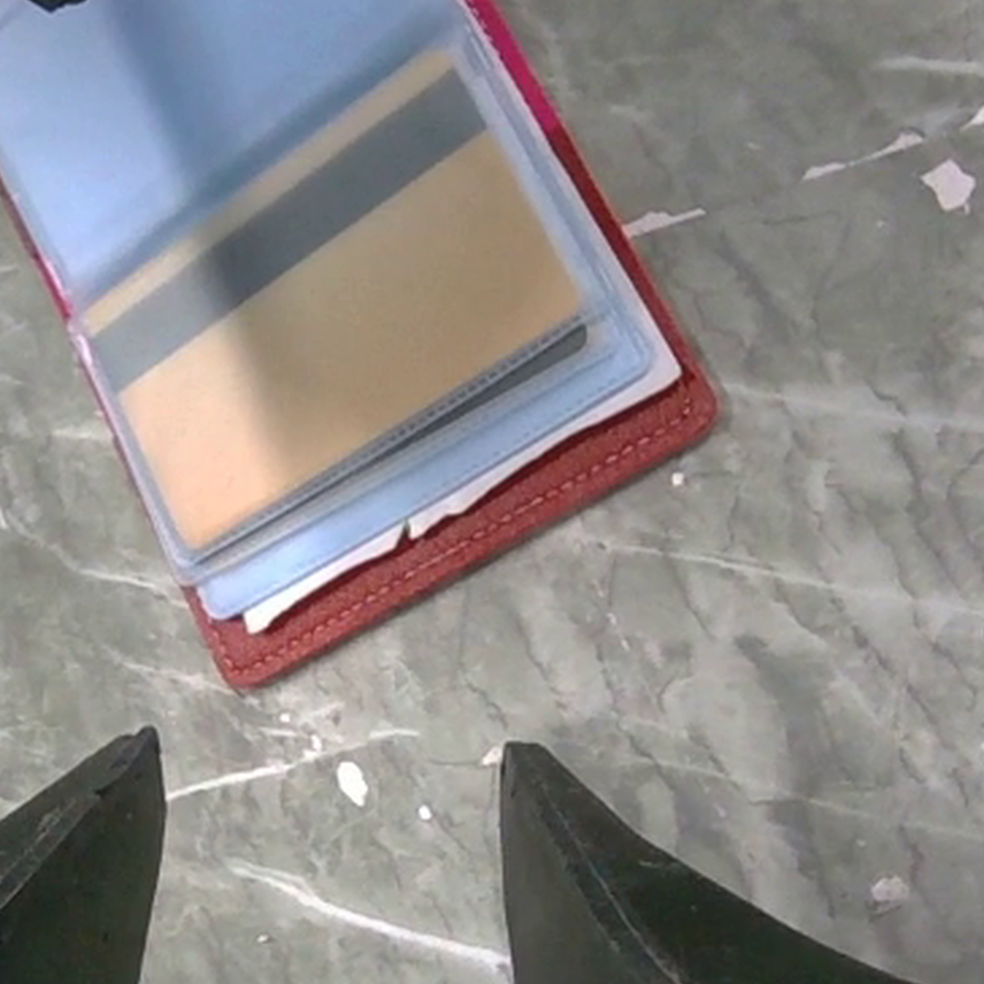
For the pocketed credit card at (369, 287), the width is 0.056 m.
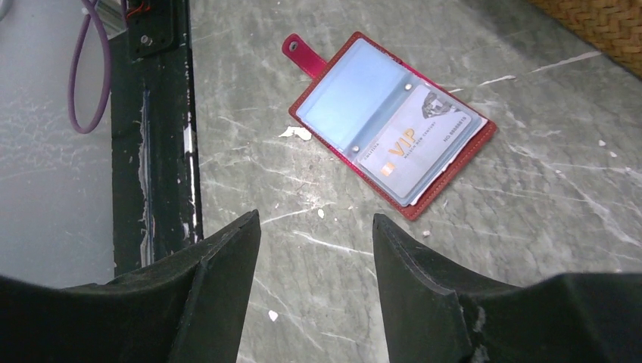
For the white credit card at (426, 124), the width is 0.054 m.
